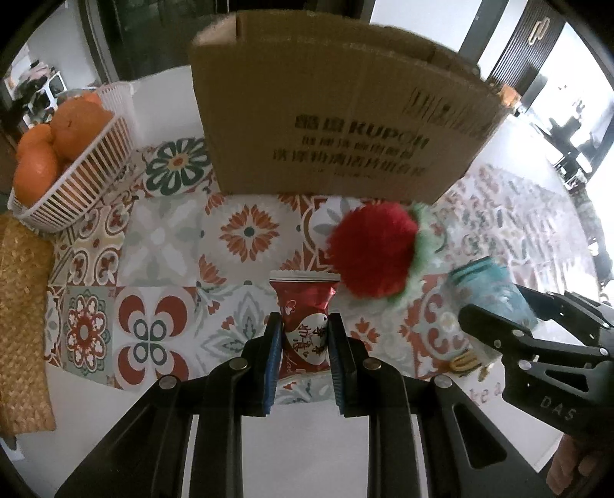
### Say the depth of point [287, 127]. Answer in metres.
Point [287, 127] is at a depth of 0.14 meters.

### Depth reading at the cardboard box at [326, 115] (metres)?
The cardboard box at [326, 115] sits 0.13 meters from the camera.

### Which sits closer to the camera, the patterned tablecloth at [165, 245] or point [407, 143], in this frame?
Comparing how far the patterned tablecloth at [165, 245] and point [407, 143] are from the camera, the nearer is point [407, 143].

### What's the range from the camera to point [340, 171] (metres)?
Along the camera's viewing axis, point [340, 171] is 0.19 meters out.

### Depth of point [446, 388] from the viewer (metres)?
Point [446, 388] lies at roughly 0.06 meters from the camera.

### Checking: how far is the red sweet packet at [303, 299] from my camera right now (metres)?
Measured from the camera, the red sweet packet at [303, 299] is 0.11 meters away.

